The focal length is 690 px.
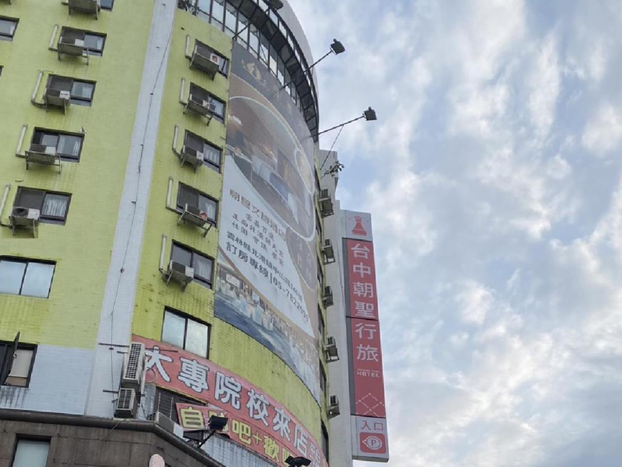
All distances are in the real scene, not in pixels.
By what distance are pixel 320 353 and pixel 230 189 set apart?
1018 cm

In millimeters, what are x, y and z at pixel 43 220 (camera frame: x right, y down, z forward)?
(-9429, -469, 24543)

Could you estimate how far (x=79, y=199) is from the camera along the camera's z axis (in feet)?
82.6

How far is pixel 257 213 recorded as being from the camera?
30329mm

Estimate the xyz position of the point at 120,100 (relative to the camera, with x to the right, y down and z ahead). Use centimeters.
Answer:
(-780, -546, 2837)

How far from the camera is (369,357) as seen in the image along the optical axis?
129ft

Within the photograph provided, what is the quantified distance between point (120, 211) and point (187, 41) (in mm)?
10977

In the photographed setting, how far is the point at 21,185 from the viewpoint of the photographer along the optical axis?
25.0 m

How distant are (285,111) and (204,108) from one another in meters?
7.83

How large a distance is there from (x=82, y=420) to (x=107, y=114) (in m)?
13.1

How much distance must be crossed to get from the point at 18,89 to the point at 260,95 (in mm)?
11630

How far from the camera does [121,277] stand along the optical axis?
23598 millimetres

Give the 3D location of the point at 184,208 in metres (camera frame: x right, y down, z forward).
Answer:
(-4.95, -0.98, 27.10)

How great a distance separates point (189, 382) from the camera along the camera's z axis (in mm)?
23171

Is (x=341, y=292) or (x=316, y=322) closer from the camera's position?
(x=316, y=322)

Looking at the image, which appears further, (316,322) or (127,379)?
(316,322)

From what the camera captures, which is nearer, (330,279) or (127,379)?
(127,379)

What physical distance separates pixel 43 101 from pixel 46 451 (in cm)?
1434

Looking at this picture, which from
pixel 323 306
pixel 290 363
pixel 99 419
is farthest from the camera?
pixel 323 306

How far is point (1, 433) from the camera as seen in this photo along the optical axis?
1887 cm

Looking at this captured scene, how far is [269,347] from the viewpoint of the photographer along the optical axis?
27417mm

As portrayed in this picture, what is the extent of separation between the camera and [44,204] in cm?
2489

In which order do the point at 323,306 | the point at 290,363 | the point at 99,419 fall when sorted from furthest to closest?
the point at 323,306 → the point at 290,363 → the point at 99,419
